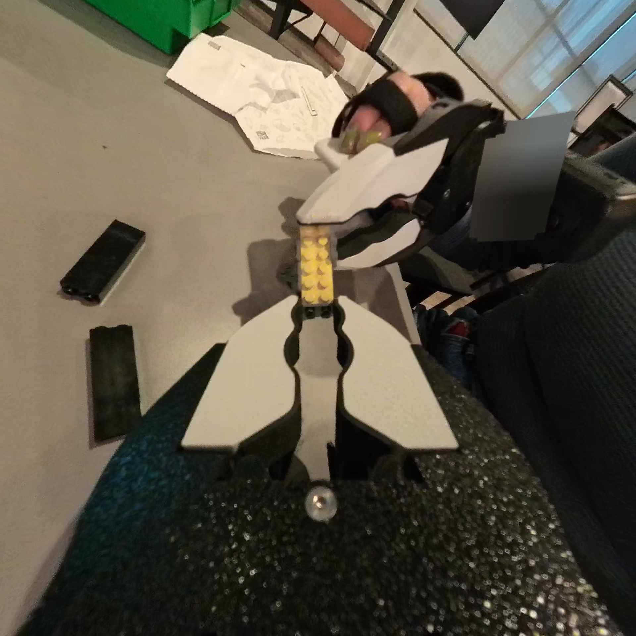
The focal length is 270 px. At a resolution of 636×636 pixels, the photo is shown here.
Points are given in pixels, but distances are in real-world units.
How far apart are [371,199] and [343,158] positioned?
3.1 centimetres

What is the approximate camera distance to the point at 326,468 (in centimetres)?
15.2

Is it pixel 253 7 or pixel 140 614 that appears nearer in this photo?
pixel 140 614

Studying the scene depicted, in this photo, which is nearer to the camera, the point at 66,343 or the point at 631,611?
the point at 66,343

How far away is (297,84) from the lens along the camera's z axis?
0.308m

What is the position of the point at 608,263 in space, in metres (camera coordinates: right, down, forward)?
(0.224, -0.042, 0.206)

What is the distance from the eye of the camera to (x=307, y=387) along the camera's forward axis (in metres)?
0.171

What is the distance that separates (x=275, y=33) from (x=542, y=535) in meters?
2.906

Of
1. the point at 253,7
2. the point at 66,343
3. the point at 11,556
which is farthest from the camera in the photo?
the point at 253,7

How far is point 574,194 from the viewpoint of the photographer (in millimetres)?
143

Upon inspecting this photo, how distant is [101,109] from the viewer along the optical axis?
192 millimetres

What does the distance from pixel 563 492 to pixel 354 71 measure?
12.971 ft

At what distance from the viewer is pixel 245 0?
2510mm

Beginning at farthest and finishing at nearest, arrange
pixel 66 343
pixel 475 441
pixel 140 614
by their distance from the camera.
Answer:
pixel 66 343
pixel 475 441
pixel 140 614

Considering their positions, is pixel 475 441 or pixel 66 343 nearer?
pixel 475 441

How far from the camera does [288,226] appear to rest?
235mm

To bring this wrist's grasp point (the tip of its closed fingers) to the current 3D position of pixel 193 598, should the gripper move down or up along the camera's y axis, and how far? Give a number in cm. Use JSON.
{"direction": "down", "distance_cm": 5.0}

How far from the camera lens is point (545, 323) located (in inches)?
9.33

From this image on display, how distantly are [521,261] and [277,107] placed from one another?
0.331 meters

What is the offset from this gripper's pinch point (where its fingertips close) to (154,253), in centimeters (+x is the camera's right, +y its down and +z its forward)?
(-9.9, -3.0, 1.6)

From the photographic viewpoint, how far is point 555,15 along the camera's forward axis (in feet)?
9.301

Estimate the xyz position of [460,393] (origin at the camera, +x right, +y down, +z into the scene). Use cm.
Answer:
(4.1, 2.2, 7.7)

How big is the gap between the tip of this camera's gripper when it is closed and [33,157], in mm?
181

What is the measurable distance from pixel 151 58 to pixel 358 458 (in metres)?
0.372

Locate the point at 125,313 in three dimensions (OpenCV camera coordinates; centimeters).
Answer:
(-9.9, -0.2, 13.7)

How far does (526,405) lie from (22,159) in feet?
1.313

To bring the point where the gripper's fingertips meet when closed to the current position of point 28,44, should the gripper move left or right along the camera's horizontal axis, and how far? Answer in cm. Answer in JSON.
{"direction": "left", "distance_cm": 20.2}
